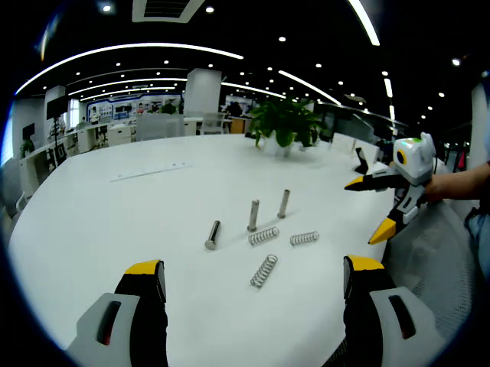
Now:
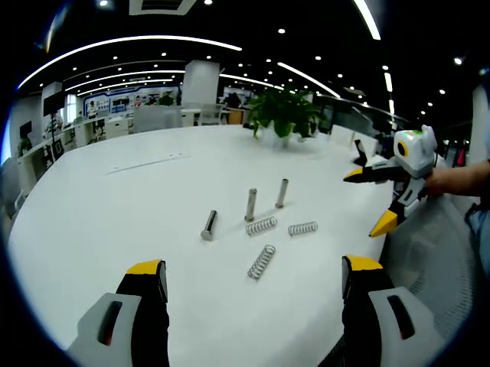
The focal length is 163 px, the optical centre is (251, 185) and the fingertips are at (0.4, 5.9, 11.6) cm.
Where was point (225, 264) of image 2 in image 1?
[228, 272]
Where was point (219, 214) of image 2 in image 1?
[222, 224]
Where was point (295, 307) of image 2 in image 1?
[296, 314]
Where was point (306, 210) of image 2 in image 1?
[307, 219]
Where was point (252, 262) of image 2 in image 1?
[254, 271]
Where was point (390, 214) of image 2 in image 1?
[388, 221]
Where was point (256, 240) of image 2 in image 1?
[258, 249]
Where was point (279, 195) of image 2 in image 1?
[280, 205]
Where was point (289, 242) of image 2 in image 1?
[290, 252]
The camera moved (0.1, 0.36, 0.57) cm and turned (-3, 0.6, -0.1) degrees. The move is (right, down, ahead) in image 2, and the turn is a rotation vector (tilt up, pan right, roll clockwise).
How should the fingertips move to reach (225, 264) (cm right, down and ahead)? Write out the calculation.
Same point in image 1: (228, 272)
Lens distortion: too large to triangulate
Depth ≈ 19.1 cm
Right of the camera ≈ -3.4 cm
Down from the camera ≈ 10.1 cm
From the fingertips = (right, down, depth) - fingertips = (-3.4, 10.1, 19.1) - (0.4, 5.9, 11.6) = (-3.8, 4.2, 7.5) cm
Between the fingers? no
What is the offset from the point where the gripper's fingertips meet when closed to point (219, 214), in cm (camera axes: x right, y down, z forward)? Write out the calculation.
Same point in image 1: (222, 224)
Lens distortion: small
Corrected for the turn = (222, 224) rotated by (3, -0.6, 0.1) degrees = (221, 215)
Parallax in x = 221 - 219 = 2 px, too small to triangulate
Depth ≈ 28.1 cm
Right of the camera = (x - centre x) * depth / focal length = (219 - 251) * 28.1 / 163 = -5.5 cm
Down from the camera = (y - centre y) * depth / focal length = (214 - 185) * 28.1 / 163 = 5.0 cm
From the fingertips = (right, down, depth) - fingertips = (-5.5, 5.0, 28.1) - (0.4, 5.9, 11.6) = (-5.9, -0.9, 16.5) cm
Between the fingers? no
